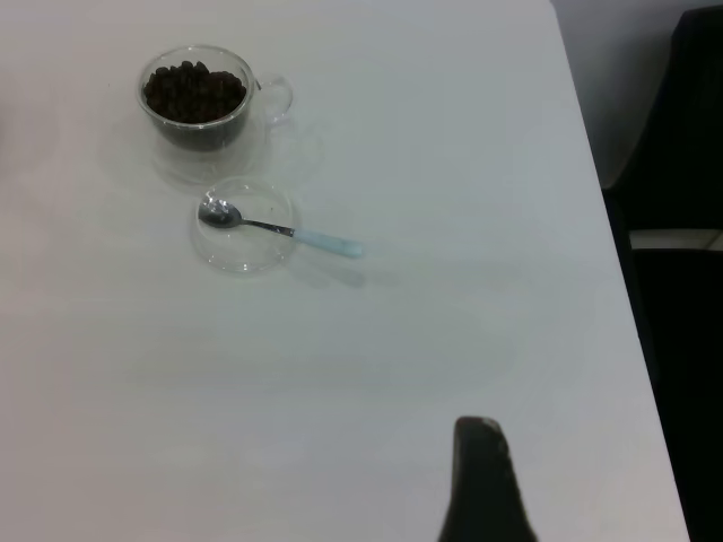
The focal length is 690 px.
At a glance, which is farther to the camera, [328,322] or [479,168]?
[479,168]

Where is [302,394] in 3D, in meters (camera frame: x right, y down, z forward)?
(-0.038, 0.082, 0.484)

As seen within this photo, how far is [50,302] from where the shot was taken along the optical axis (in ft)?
1.659

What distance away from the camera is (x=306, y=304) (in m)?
0.520

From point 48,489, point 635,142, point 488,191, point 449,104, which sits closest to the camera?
point 48,489

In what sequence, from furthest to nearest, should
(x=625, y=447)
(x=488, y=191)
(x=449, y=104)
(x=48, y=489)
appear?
(x=449, y=104)
(x=488, y=191)
(x=625, y=447)
(x=48, y=489)

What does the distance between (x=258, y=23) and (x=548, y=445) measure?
471mm

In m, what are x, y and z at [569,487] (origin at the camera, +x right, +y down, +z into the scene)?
(0.143, 0.140, 0.462)

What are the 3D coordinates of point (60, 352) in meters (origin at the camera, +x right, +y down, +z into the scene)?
(-0.208, 0.053, 0.487)

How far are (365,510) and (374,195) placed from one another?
0.255 metres

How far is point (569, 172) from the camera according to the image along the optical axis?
600 millimetres

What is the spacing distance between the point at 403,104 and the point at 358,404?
29.1 centimetres

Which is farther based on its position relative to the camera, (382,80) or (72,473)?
(382,80)

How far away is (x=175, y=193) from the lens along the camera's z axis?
1.846ft

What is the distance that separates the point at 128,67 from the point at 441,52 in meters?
0.292

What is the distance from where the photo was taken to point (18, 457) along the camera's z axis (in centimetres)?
44.9

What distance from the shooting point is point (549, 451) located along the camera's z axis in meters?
0.474

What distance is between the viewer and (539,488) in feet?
1.512

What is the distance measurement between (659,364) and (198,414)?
64.7 centimetres

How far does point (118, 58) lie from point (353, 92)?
0.218m

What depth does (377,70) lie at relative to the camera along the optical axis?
0.648 m

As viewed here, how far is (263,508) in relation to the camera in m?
0.444

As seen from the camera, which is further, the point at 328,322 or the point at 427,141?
the point at 427,141
